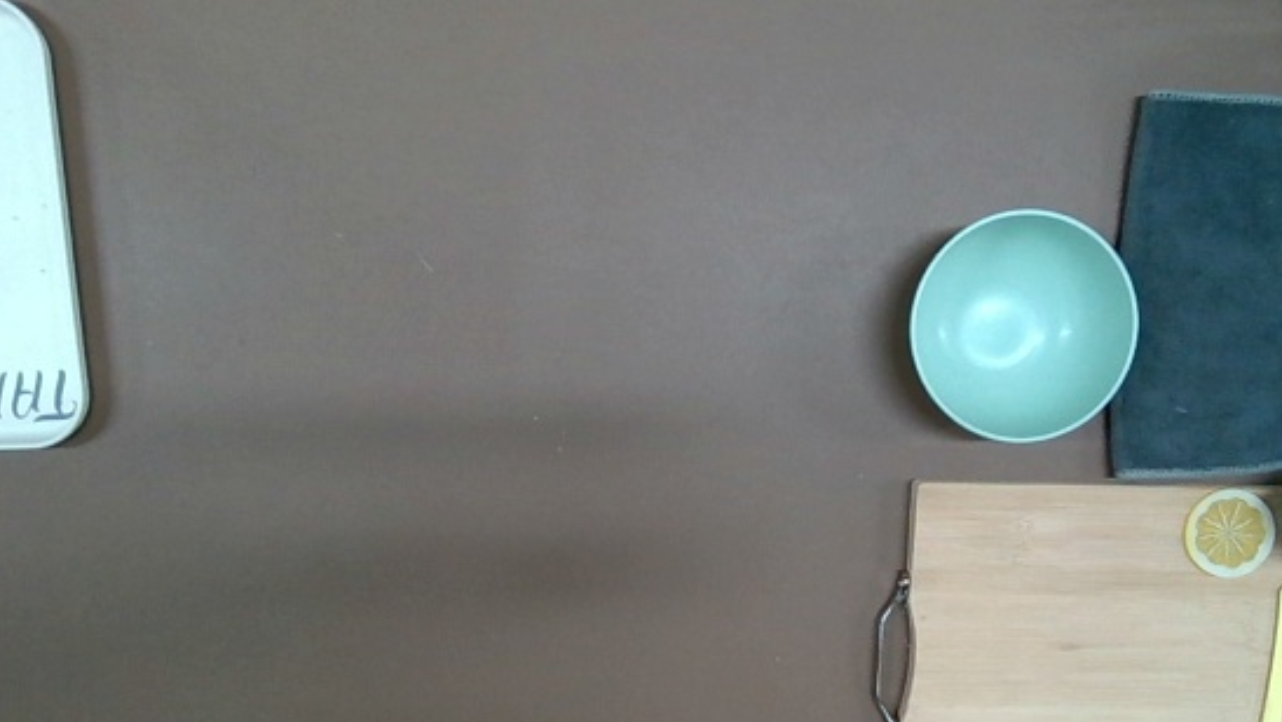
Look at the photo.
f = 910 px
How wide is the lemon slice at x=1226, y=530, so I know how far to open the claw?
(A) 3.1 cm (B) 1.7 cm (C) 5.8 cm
C

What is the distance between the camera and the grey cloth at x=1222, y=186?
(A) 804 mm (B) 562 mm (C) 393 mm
B

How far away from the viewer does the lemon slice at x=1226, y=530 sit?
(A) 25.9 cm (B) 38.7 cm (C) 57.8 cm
C

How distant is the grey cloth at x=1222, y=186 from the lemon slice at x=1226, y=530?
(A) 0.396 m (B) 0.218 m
B

